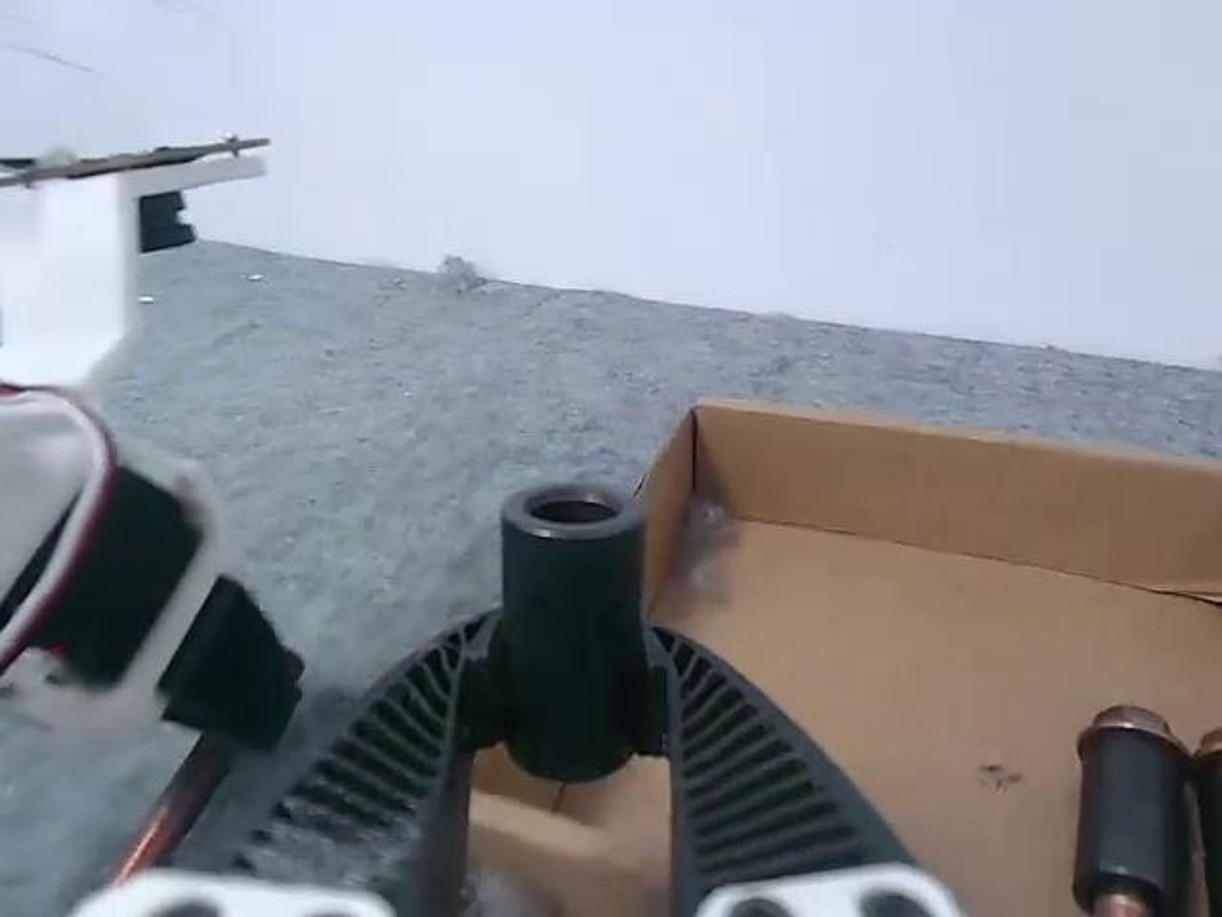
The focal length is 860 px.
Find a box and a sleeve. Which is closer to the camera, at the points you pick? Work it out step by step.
Box: pixel (917, 633), depth ~ 23.7 cm
Sleeve: pixel (569, 619), depth ~ 10.5 cm
Comparison: 10.5 < 23.7
Closer to the camera: sleeve
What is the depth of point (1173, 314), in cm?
35.5
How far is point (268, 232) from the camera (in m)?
0.565
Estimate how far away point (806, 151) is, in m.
0.387
